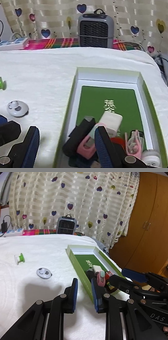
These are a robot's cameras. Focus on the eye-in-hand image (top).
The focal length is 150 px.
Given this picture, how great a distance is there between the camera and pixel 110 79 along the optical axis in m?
0.352

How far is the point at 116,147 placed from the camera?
0.298 ft

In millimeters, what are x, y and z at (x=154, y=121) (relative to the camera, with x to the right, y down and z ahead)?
(117, 59, 228)

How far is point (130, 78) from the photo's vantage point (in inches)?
13.63

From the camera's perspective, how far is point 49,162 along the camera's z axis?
19.7cm

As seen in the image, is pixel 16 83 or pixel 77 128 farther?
pixel 16 83

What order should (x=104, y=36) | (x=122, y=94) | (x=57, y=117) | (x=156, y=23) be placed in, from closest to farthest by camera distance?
(x=57, y=117), (x=122, y=94), (x=104, y=36), (x=156, y=23)

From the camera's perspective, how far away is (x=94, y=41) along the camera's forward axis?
18.89 inches

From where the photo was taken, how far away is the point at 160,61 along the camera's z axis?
2.107 feet

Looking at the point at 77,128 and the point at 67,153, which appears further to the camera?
the point at 77,128

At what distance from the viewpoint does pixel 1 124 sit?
0.119m

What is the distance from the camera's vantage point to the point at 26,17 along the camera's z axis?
746 millimetres

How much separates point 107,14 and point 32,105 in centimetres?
62.3

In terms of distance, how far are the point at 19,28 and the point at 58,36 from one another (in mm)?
229

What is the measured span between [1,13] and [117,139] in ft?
3.138

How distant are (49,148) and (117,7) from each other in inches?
28.42

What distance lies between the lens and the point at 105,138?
0.329 ft

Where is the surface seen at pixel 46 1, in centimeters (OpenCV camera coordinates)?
(-17.5, -41.3, 66.5)

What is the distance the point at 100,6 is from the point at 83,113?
1.987ft

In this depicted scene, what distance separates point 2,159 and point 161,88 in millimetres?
364

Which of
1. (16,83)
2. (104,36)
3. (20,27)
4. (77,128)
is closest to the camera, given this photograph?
(77,128)

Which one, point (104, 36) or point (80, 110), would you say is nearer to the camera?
point (80, 110)

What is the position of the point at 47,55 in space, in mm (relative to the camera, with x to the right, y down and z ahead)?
(-111, -89, 465)
